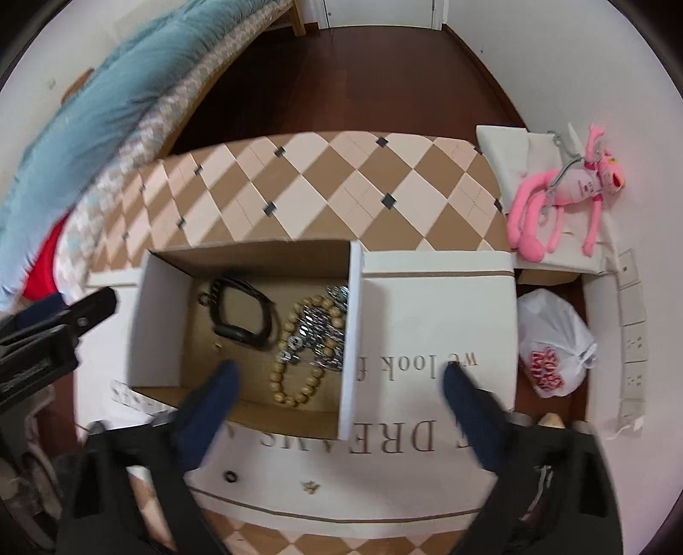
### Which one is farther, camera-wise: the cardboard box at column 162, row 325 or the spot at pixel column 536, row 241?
The spot at pixel column 536, row 241

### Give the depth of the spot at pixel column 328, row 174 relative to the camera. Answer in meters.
0.26 m

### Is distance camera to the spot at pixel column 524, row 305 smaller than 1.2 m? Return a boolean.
True

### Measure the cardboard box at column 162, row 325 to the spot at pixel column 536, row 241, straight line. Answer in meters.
0.59 m

